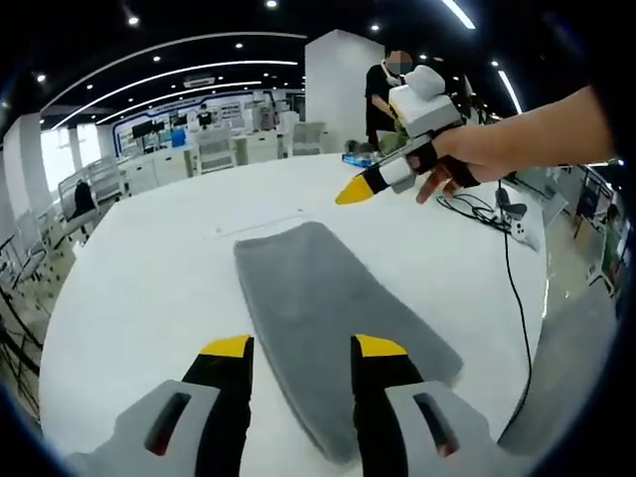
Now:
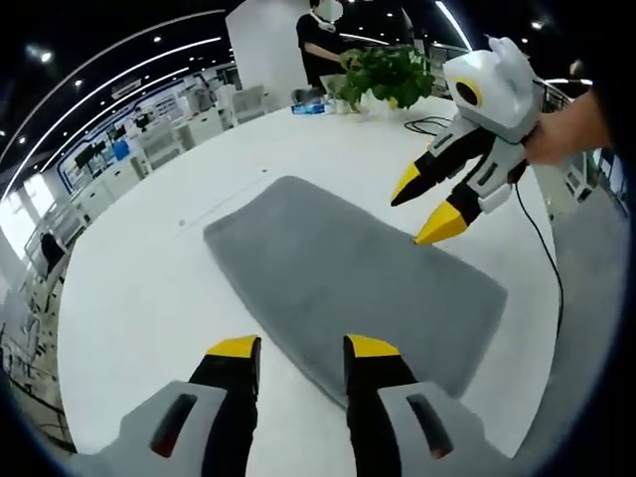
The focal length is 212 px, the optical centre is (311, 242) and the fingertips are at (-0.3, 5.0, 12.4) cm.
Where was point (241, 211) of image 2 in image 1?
[270, 239]
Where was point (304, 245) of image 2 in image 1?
[312, 285]
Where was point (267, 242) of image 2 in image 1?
[285, 274]
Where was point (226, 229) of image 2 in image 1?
[253, 249]
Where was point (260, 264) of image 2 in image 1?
[273, 288]
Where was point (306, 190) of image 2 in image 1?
[329, 240]
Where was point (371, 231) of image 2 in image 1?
[369, 289]
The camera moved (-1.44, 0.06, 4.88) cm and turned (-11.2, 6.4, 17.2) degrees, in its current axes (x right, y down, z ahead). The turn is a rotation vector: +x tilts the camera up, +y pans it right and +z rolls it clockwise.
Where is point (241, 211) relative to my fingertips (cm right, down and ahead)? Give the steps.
Match in image 1: (270, 239)
Lens distortion: small
With the camera's turn undone = (270, 239) rotated by (11.2, -6.4, -17.2) degrees = (239, 213)
Disparity in x = 239 - 241 = -2 px, too small to triangulate
Depth by eye: about 30.0 cm
Right of the camera: about -10.3 cm
Down from the camera: about -4.7 cm
Offset = (right, down, depth) - fingertips = (-10.3, -4.7, 30.0) - (-0.3, 5.0, 12.4) = (-10.0, -9.7, 17.6) cm
Would the fingertips close on that exact spot? no
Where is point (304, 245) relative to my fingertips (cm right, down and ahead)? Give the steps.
Match in image 1: (312, 285)
Lens distortion: small
With the camera's turn undone = (312, 285) rotated by (11.2, -6.4, -17.2) degrees = (295, 245)
Disparity in x = 295 - 304 = -9 px, too small to triangulate
Depth by eye: about 24.9 cm
Right of the camera = (x - centre x) * depth / focal length = (304 - 311) * 24.9 / 212 = -0.8 cm
Down from the camera = (y - centre y) * depth / focal length = (245 - 242) * 24.9 / 212 = 0.4 cm
Offset = (right, down, depth) - fingertips = (-0.8, 0.4, 24.9) - (-0.3, 5.0, 12.4) = (-0.5, -4.6, 12.5) cm
Would the fingertips close on that exact spot? no
